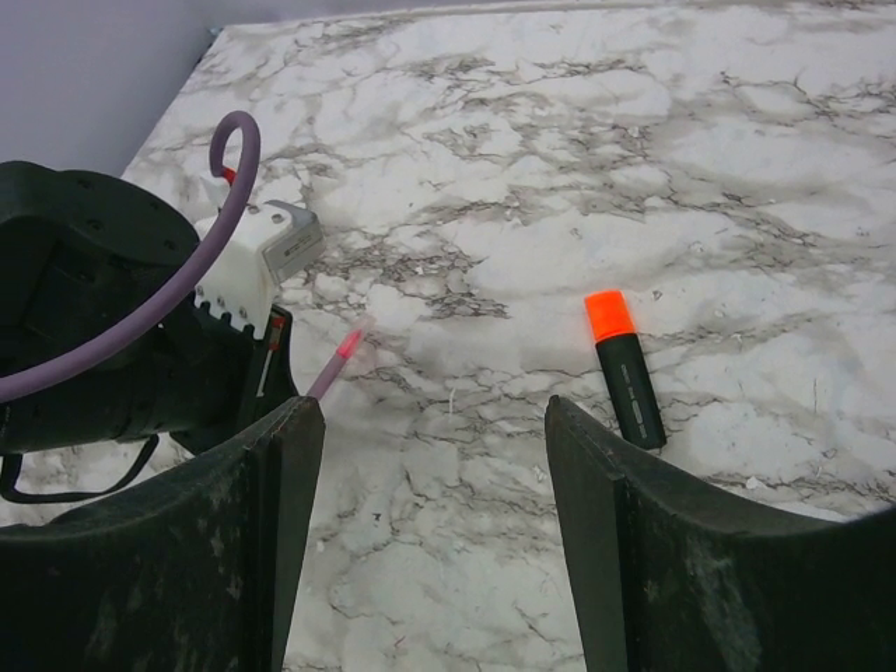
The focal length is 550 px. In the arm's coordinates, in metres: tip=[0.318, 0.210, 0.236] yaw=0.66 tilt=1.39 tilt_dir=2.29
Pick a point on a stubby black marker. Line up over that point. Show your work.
Stubby black marker: at (618, 343)
Where the gripper would land: (563, 539)
Offset right in the image ~ 0.051 m
Offset up in the image ~ 0.113 m
Image right, in the arm's axes = (cos(yaw), sin(yaw)) = (cos(0.66), sin(0.66)) = (0.790, 0.613)
Image up, in the arm's axes = (-sin(yaw), cos(yaw)) = (-0.613, 0.790)
Move = offset right * image right + offset up * image up = 0.051 * (0.790, 0.613) + 0.113 * (-0.613, 0.790) = (-0.029, 0.121) m
Target = tip + move = (0.318, 0.210) + (-0.029, 0.121) = (0.289, 0.331) m
Distance to move = sqrt((-0.029)**2 + 0.121**2) = 0.124 m
Lined up to begin with (within 0.02 m)? 0.124 >= 0.02, so no
